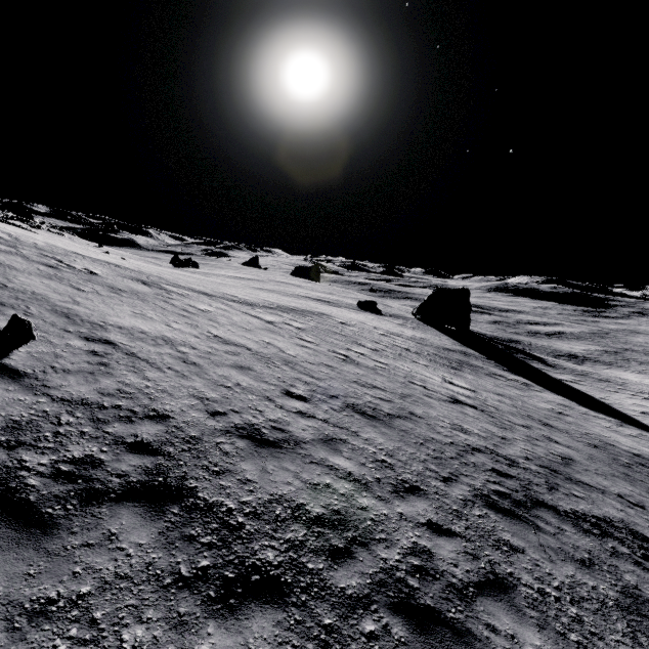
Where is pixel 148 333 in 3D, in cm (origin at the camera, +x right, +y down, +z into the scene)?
(-599, 32, 1120)

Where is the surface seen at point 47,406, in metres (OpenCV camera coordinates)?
(-5.36, 1.61, 6.34)

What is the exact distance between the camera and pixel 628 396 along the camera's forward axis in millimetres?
28437

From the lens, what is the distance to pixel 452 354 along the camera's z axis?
27.3 m

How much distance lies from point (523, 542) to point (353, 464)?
3.82 metres

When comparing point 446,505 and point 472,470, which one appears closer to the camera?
point 446,505

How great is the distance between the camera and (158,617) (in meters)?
3.75

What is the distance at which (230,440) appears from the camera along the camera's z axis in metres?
7.08

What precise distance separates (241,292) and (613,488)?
87.6 ft

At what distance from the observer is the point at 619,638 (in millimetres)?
5375

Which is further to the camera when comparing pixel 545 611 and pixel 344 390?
pixel 344 390

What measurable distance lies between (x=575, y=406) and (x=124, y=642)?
88.2ft

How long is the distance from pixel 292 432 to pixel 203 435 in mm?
2139

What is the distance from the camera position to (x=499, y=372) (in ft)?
86.0

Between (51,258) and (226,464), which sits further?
(51,258)

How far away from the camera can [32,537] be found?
4108 millimetres

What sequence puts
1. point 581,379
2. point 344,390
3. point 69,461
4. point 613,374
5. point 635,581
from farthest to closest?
point 613,374, point 581,379, point 344,390, point 635,581, point 69,461

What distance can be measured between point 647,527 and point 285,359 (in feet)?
39.7

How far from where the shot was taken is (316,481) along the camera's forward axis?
21.9ft

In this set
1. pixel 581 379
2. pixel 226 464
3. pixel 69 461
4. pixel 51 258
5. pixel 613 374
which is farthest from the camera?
pixel 613 374

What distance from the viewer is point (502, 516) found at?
24.5 feet

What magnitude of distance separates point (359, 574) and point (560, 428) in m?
15.5

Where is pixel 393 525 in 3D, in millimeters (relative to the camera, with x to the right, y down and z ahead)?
(1305, 3805, 6150)
